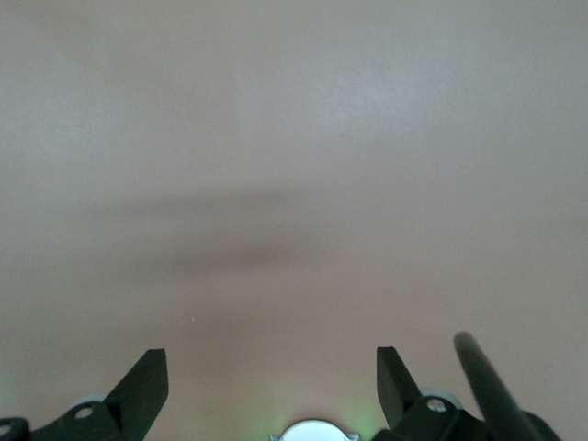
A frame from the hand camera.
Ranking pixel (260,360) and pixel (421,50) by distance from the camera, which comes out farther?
Pixel (260,360)
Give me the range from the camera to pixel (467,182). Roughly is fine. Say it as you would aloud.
Twenty-four inches
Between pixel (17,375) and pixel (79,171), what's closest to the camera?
Pixel (79,171)
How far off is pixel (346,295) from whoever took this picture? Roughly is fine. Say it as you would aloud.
Twenty-six inches
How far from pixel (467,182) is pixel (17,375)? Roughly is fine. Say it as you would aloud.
Thirty-seven inches
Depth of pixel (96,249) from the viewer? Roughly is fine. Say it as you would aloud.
Twenty-six inches
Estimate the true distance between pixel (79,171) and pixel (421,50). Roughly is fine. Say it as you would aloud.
Twenty-four inches
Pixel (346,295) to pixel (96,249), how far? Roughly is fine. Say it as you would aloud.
Nineteen inches
